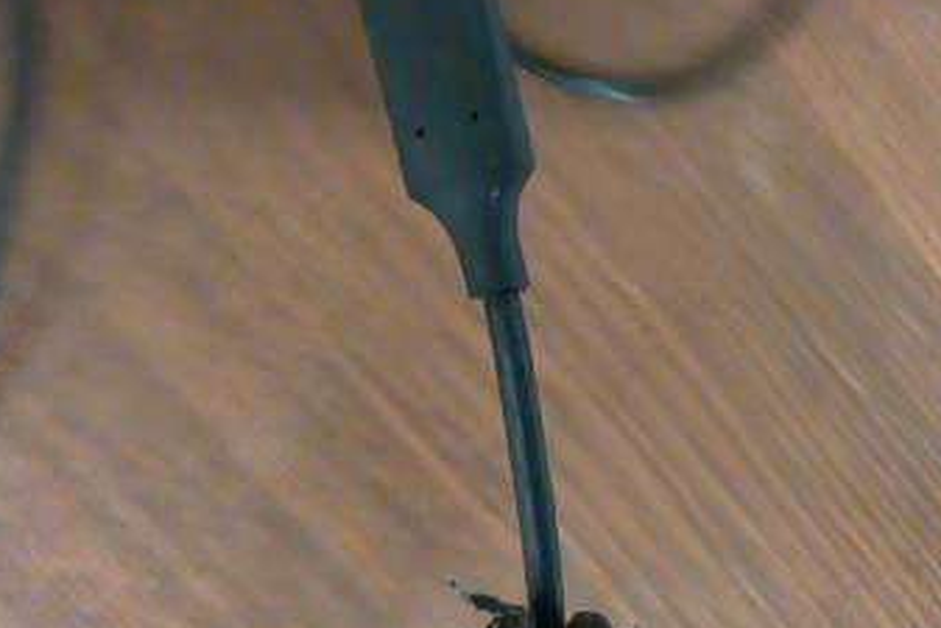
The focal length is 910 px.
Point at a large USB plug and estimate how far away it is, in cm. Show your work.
Pixel: (439, 46)
Endpoints: (380, 89), (510, 56)
Apparent span = √((510 − 380)² + (89 − 56)²) = 134 px
True span ≈ 1.4 cm
Depth = focal length × true span / apparent span = 910 × 1.4 / 134 = 9.5 cm
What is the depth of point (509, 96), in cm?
9.1
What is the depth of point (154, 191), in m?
0.159
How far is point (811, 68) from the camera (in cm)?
18.7
